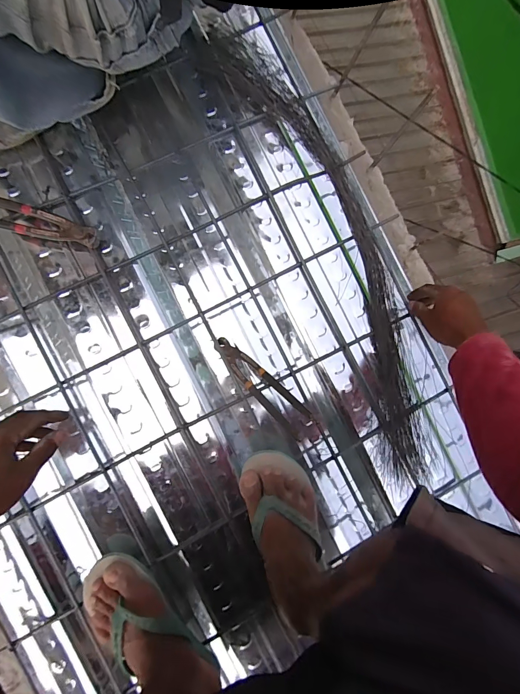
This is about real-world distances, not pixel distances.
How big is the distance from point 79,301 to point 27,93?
0.277 meters

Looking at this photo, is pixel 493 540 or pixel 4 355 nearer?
pixel 493 540

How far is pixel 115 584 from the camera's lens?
0.505 metres

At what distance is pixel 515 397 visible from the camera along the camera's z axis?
357mm

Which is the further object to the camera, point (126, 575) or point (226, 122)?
point (226, 122)

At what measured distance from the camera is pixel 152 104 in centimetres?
61.9

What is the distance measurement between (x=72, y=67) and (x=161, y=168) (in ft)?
0.598

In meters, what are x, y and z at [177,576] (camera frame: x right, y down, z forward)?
(-0.139, 0.389, 0.574)

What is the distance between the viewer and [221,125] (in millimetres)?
588

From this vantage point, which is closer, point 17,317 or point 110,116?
point 17,317

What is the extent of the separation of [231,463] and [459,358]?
0.379 meters

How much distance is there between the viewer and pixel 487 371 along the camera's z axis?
1.301 ft

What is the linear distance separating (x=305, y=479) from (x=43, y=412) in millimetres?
396

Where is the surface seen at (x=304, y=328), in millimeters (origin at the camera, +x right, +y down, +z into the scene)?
(77, -33, 592)

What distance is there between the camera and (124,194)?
23.79 inches

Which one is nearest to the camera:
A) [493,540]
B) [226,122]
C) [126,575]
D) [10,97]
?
[493,540]

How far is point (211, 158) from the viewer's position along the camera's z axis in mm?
595

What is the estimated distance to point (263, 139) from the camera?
1.941 feet

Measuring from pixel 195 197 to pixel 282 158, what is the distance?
6.70 inches

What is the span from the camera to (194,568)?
0.553m

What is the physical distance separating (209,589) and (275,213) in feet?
2.102

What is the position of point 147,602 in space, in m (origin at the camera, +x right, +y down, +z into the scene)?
(-0.169, 0.384, 0.507)

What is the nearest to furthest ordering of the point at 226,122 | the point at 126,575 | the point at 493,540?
the point at 493,540 < the point at 126,575 < the point at 226,122
